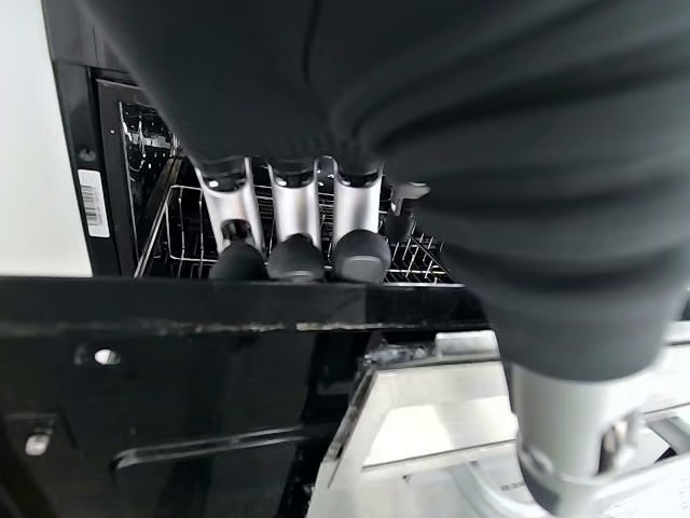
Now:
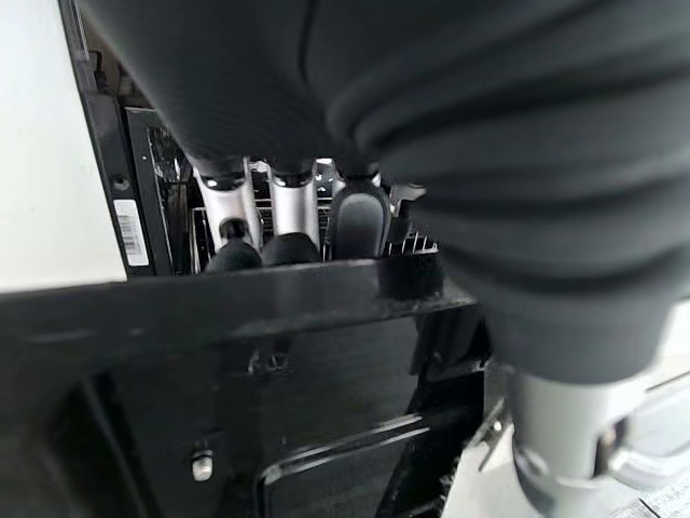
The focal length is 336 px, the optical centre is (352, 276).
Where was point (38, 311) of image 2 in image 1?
out of view
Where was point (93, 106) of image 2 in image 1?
[64, 74]
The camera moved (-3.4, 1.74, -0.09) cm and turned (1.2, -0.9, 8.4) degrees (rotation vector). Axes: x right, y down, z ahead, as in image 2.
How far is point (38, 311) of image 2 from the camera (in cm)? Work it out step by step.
In image 1: out of view, so can't triangulate
Estimated depth ≈ 6.3 cm
